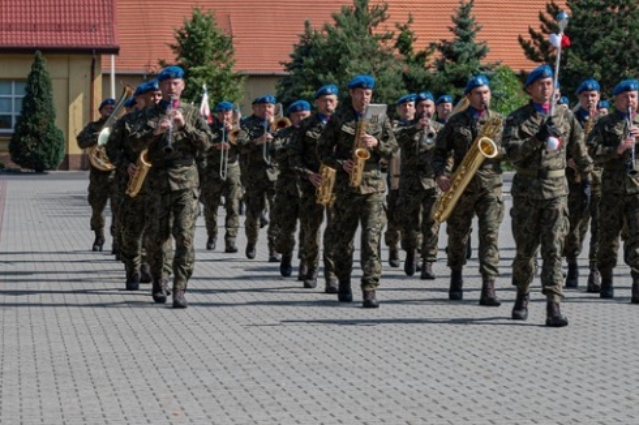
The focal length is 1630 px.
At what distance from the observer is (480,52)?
150ft

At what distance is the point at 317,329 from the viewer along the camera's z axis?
45.5 ft

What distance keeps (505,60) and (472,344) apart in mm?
57451

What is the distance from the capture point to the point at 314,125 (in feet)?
56.7

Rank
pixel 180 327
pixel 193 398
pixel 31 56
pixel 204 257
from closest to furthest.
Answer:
1. pixel 193 398
2. pixel 180 327
3. pixel 204 257
4. pixel 31 56

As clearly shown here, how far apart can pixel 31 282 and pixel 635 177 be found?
6.64m

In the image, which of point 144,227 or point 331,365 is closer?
point 331,365

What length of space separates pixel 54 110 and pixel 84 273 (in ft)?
119

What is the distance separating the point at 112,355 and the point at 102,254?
1027 cm

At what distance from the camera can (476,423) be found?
30.2 ft

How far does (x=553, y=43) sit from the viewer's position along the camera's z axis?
2618 centimetres

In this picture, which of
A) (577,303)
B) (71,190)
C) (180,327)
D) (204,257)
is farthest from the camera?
(71,190)

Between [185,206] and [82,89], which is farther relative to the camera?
[82,89]

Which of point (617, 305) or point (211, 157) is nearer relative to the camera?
point (617, 305)

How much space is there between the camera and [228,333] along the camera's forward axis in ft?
44.4

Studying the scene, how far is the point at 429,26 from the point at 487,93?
5357 cm

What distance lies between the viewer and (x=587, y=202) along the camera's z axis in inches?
716

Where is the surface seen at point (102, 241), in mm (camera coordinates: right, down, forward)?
(-3050, 412, 22888)

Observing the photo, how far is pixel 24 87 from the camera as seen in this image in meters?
57.3

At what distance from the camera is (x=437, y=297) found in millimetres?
16680

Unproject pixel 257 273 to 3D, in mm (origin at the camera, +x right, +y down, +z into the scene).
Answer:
(-747, 731, 19685)

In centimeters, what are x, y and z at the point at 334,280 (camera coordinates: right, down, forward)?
(16, 75, 1799)

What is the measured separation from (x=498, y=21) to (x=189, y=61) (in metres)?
25.6
